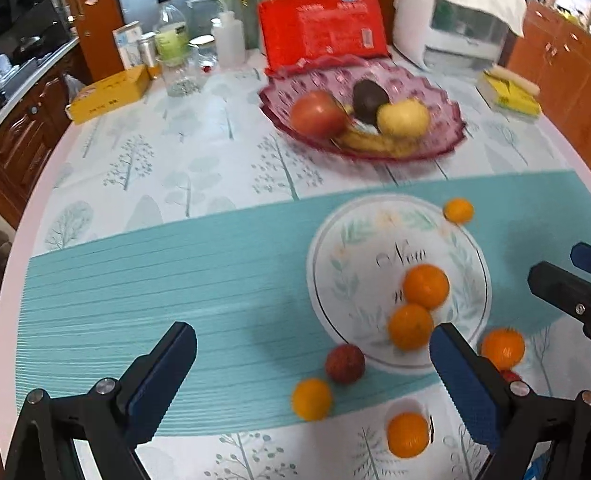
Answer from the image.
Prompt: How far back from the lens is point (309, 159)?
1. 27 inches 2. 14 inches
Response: 2.

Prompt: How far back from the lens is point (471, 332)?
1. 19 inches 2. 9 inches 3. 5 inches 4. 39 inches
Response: 2.

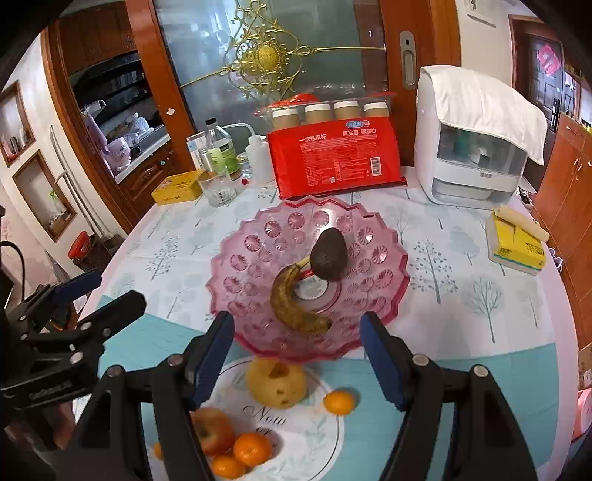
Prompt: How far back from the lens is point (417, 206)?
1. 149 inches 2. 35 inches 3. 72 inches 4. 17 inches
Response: 4.

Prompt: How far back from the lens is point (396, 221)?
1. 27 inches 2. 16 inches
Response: 2.

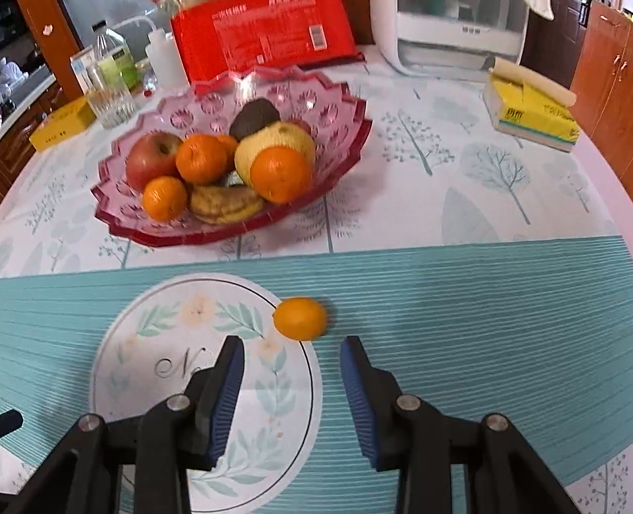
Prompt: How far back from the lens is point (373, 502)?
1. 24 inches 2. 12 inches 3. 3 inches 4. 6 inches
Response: 4.

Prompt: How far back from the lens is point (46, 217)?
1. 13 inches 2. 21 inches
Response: 1.

